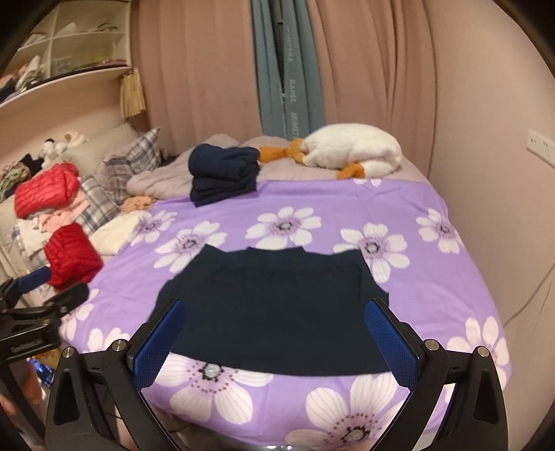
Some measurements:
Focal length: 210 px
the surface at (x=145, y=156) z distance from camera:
48.5in
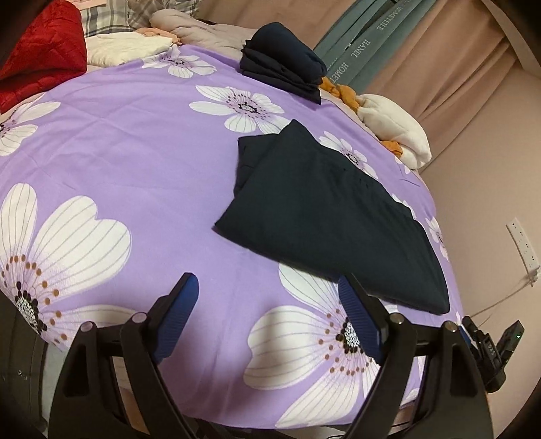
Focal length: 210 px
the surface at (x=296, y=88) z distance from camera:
24.0in
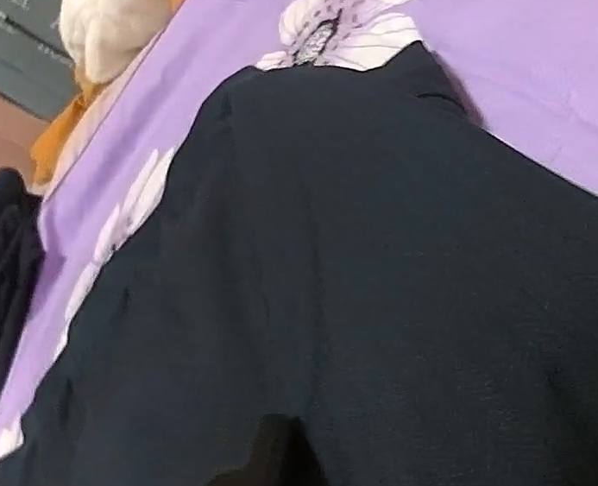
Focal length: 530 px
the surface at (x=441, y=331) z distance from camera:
4.0in
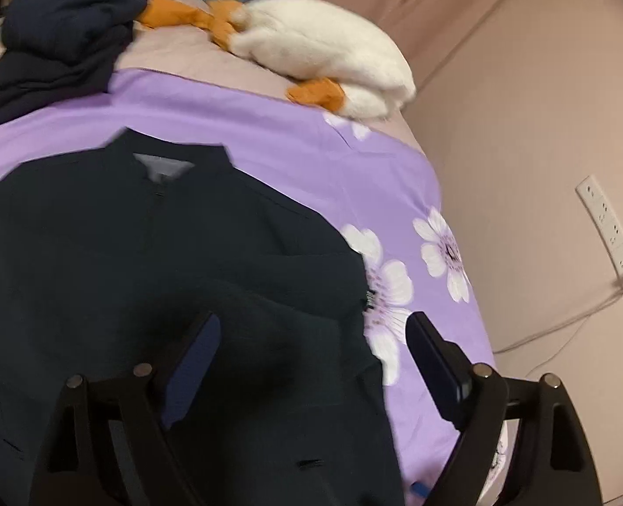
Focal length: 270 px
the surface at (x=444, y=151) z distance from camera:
42.1in
